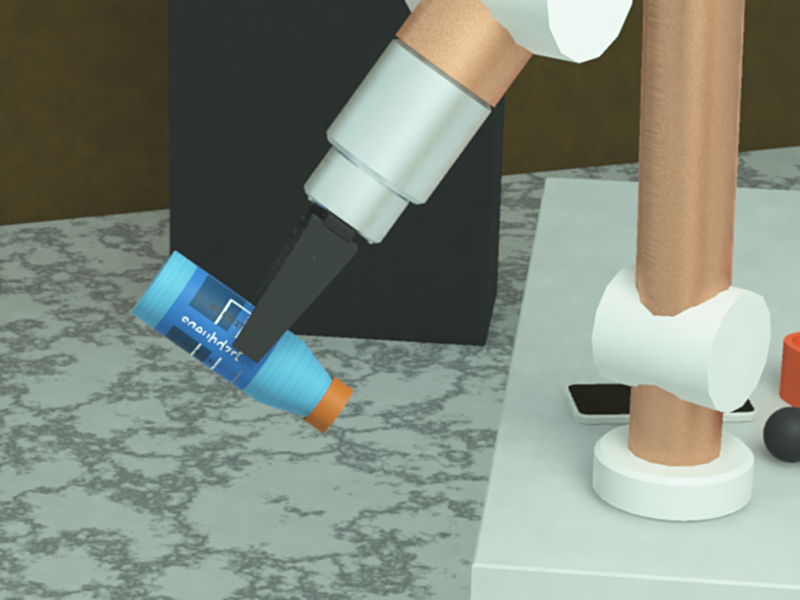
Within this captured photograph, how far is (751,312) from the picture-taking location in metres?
1.796

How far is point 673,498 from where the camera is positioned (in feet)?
5.910

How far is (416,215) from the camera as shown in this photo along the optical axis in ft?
14.690

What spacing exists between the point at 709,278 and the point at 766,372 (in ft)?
1.139

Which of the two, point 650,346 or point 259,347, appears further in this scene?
point 650,346

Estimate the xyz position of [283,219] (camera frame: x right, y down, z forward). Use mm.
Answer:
(-208, -144, 4507)

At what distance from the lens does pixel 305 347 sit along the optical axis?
4.626ft

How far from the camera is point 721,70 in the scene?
1.717 metres

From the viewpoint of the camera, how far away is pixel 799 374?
2.014m

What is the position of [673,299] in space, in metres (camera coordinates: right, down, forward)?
(0.192, 0.000, 1.776)

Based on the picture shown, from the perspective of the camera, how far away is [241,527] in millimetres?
3795

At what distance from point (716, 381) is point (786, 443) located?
148 millimetres

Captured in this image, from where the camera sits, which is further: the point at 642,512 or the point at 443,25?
the point at 642,512

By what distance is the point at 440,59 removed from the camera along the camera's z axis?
4.469 ft

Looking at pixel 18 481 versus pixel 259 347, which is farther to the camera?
pixel 18 481

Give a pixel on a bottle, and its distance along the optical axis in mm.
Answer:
[214,332], 1390 mm

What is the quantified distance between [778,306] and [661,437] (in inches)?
18.69

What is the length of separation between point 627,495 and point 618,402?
201mm
